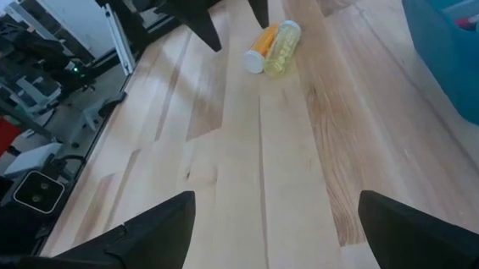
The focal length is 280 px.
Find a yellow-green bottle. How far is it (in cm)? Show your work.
Location: (280, 54)
Endpoints: (270, 76), (294, 21)
Apparent size = √((294 − 270)² + (76 − 21)²) = 60 px
True size ≈ 6.5 cm
Distance = focal length × true size ÷ apparent size = 280 × 6.5 ÷ 60 = 30.3 cm
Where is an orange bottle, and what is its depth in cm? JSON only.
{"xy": [255, 55], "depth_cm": 29.1}
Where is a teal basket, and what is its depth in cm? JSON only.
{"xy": [472, 59], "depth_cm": 11.8}
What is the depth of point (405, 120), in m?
0.180
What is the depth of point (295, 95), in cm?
25.3
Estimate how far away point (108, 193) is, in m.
0.312
